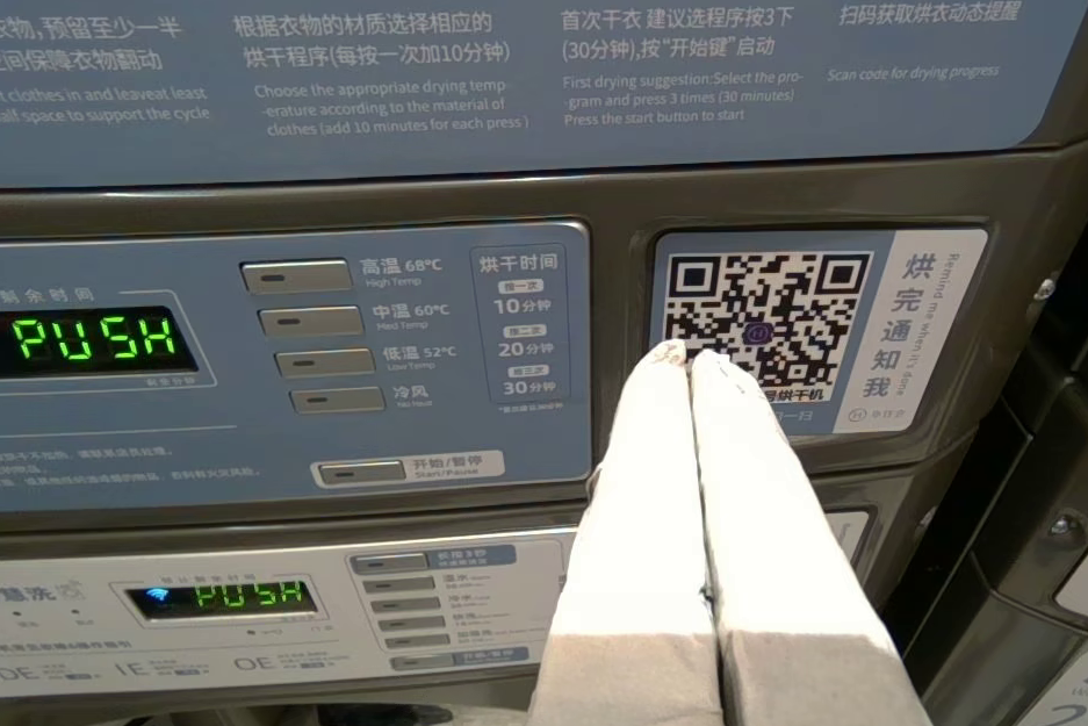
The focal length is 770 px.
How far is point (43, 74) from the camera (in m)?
0.161
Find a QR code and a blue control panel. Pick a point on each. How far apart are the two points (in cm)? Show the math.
QR code: at (768, 313), depth ≈ 23.3 cm
Blue control panel: at (223, 357), depth ≈ 21.6 cm
Difference in the image plane ≈ 15.9 cm
Depth difference = 23.3 − 21.6 = 1.7 cm
Straight-line distance = √(difference in the image plane² + depth difference²) = √(15.9² + 1.7²) = 16.0 cm
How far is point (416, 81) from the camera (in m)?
0.170
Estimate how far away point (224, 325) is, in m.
0.209
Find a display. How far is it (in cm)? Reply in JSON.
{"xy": [94, 337], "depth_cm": 20.7}
